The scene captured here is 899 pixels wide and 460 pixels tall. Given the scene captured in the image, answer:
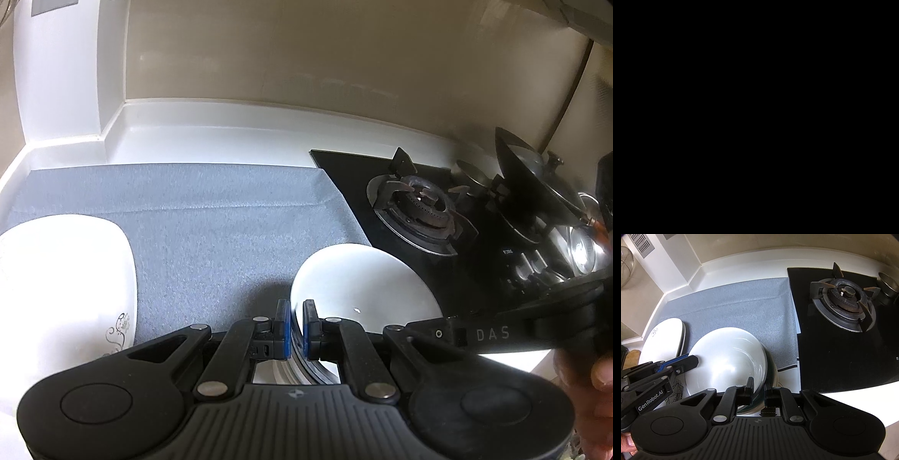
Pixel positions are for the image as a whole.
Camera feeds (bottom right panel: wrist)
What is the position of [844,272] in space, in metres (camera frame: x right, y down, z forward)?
(0.321, -0.294, 0.341)

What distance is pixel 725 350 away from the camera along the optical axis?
0.166 metres

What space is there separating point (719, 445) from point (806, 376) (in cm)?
21.9

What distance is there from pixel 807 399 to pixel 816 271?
0.450 m

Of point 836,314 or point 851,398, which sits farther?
point 836,314

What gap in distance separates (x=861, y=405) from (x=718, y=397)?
262 mm

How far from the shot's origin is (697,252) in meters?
0.391

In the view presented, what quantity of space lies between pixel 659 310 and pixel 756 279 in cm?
41.0

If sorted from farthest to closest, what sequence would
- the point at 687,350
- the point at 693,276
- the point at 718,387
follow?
1. the point at 693,276
2. the point at 687,350
3. the point at 718,387

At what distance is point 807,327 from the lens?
0.272 metres

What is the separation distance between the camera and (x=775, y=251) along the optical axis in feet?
1.293

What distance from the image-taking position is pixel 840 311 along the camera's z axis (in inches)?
10.38

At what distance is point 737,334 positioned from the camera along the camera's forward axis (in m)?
0.156

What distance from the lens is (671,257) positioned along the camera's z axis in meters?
0.278

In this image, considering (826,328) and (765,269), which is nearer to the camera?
(826,328)

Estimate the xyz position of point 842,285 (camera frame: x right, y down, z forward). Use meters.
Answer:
(0.223, -0.175, 0.264)

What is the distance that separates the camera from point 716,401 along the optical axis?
0.083 m
